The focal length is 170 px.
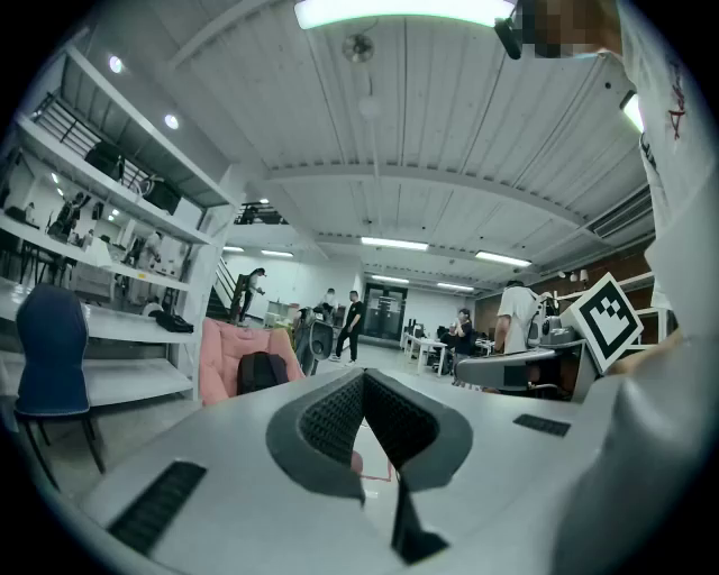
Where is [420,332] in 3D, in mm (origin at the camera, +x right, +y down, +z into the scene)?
(1553, 1258, 4252)

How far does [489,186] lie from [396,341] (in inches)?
165.50

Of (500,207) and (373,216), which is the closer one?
(500,207)

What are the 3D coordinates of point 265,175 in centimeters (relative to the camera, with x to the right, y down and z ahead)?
(-139.6, -159.9, 202.3)

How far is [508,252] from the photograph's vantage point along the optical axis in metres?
2.955

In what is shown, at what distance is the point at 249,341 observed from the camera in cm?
101.5

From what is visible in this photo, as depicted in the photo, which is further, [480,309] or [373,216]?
[480,309]

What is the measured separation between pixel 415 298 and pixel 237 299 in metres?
4.930

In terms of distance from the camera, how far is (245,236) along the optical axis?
4.354m

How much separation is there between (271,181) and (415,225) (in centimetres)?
249.4

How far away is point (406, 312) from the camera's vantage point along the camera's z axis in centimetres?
481.9

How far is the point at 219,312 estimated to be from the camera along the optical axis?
3.613m

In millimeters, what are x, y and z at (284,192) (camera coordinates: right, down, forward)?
(-1316, -1592, 2549)

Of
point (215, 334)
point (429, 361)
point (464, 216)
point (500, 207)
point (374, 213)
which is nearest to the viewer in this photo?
point (215, 334)

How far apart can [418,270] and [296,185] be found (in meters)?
3.809

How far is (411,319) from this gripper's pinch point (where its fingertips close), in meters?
4.975

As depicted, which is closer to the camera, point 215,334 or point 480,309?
point 215,334

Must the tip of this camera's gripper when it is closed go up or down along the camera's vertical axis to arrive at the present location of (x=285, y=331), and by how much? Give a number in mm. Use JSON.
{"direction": "down", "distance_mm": 320}

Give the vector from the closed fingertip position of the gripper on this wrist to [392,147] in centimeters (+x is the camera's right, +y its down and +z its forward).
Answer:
(33.0, -156.5, 143.4)

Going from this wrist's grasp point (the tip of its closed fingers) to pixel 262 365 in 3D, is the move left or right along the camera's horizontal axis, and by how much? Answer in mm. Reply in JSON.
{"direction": "left", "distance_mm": 580}

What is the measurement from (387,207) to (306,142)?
5.051 feet

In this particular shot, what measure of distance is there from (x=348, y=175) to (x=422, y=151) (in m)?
0.898

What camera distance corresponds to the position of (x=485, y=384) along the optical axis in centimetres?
12.0

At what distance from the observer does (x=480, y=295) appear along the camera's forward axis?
4647 mm

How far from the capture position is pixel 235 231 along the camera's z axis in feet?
14.537

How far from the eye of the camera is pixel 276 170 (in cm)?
202.2

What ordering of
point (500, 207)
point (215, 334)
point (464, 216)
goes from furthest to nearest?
point (464, 216), point (500, 207), point (215, 334)
